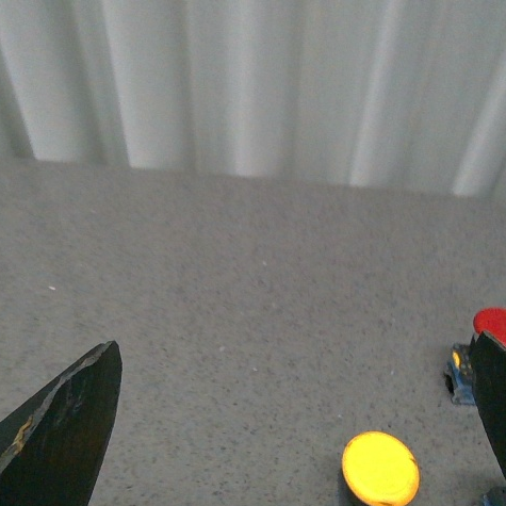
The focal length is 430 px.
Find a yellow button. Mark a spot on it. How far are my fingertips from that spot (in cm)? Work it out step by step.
Where the fingertips would meet: pixel (293, 339), depth ~ 10.2 cm
Yellow button: pixel (381, 474), depth ~ 21.2 cm
Forward = object depth - fingertip depth = 21.2 - 10.2 = 11.0 cm
Right of the fingertips ~ 5.6 cm
Down from the fingertips ~ 8.8 cm
Straight-line distance = sqrt(forward**2 + right**2 + down**2) = sqrt(11.0**2 + 5.6**2 + 8.8**2) = 15.2 cm
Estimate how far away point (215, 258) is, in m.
0.47
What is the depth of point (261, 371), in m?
0.35
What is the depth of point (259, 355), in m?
0.36
